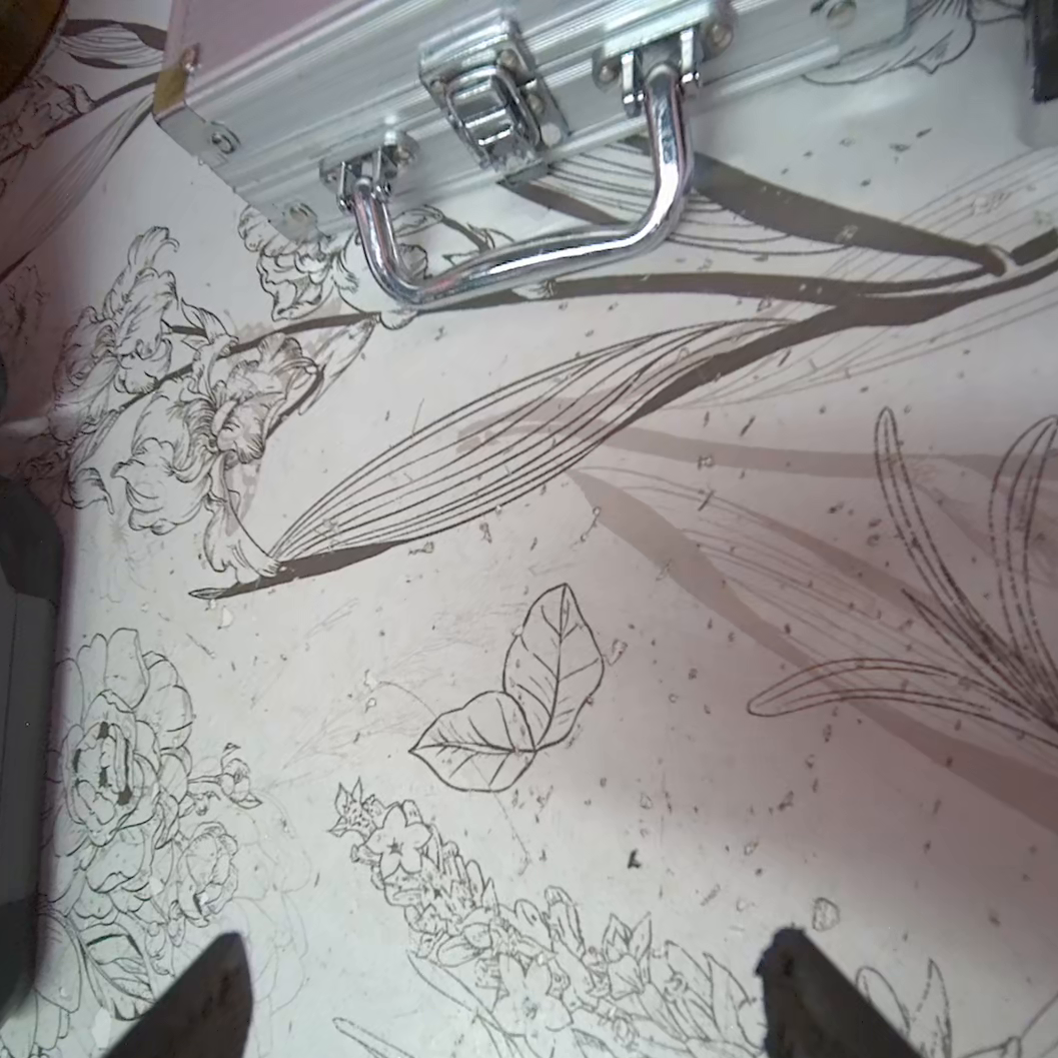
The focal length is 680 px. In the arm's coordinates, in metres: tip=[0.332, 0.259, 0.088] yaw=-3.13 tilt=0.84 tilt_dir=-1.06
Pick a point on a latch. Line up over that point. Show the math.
Latch: at (483, 81)
Going straight down, the gripper lands at: (661, 893)
Gap right in the picture ≈ -0.025 m
Gap up in the picture ≈ 0.194 m
Picture right, in the arm's axes = (cos(yaw), sin(yaw)) = (cos(-3.13), sin(-3.13)) = (-1.000, -0.012)
Picture up, in the arm's axes = (-sin(yaw), cos(yaw)) = (0.012, -1.000)
Move = gap right × picture right + gap up × picture up = -0.025 × (-1.000, -0.012) + 0.194 × (0.012, -1.000) = (0.027, -0.194) m
Target = tip + move = (0.332, 0.259) + (0.027, -0.194) = (0.359, 0.065) m
Distance to move = √(0.027² + (-0.194)²) = 0.196 m
Lined up before moving (within 0.02 m)? 0.196 ≥ 0.02, so no
